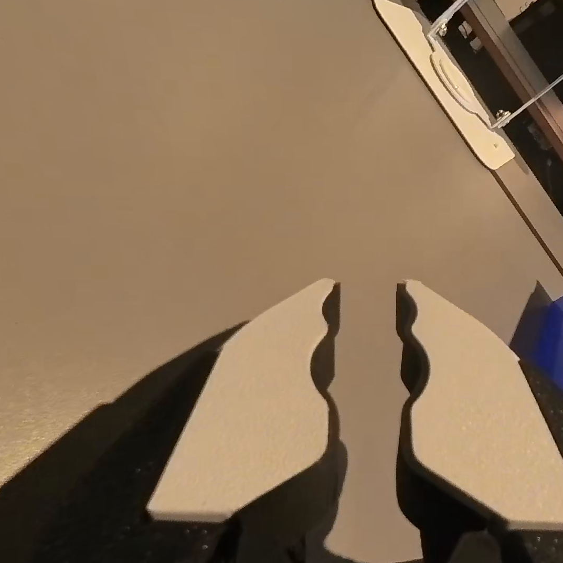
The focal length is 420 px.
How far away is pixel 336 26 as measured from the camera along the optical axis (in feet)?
1.217

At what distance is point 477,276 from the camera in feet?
1.004

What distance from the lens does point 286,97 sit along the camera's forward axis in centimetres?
26.9

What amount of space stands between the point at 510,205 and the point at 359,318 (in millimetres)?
328

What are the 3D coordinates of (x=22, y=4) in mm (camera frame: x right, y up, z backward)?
(-92, 104, -192)

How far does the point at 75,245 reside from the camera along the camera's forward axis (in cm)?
15.2

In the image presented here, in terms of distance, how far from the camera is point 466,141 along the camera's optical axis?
439 millimetres

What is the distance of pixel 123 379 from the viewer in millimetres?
138

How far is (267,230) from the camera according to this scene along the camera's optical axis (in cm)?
20.4

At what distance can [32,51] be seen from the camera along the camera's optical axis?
0.600 feet

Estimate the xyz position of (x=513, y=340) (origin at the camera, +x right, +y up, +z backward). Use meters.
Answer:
(0.177, -0.044, -0.288)

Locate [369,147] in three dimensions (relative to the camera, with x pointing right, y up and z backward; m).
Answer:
(0.067, 0.095, -0.302)

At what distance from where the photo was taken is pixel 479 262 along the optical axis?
31.8 centimetres

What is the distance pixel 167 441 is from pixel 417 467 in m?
0.043
